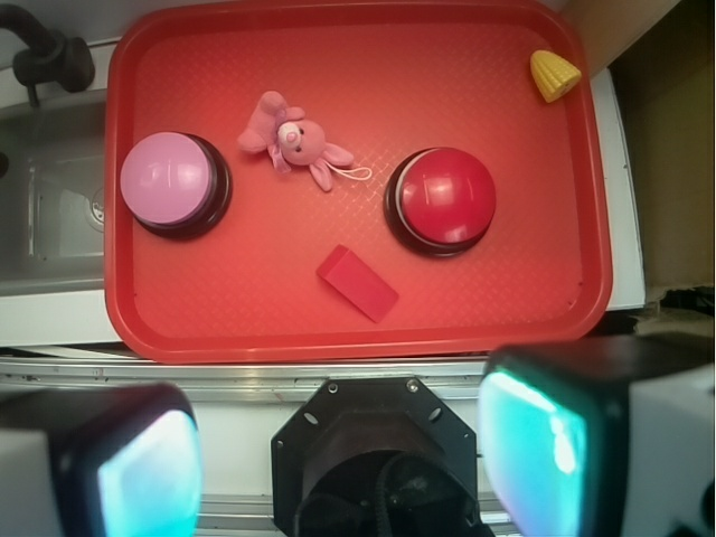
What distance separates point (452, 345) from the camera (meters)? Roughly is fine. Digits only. 0.29
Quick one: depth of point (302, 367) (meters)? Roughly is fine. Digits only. 0.30
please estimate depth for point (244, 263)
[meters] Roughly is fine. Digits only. 0.30
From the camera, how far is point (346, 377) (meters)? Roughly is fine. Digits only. 0.29
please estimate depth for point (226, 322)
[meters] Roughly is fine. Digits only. 0.30
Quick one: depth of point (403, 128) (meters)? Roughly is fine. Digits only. 0.31
